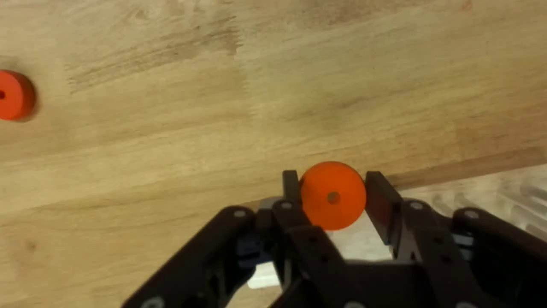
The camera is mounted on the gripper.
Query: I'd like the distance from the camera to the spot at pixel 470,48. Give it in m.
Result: 0.202 metres.
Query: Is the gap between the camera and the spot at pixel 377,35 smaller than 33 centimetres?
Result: Yes.
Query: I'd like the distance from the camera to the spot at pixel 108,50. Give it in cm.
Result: 22.7 centimetres.
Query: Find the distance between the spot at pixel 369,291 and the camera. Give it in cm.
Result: 8.1 centimetres.
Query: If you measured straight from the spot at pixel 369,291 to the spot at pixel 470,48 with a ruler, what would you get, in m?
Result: 0.189 metres.
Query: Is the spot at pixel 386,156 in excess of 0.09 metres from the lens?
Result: Yes.
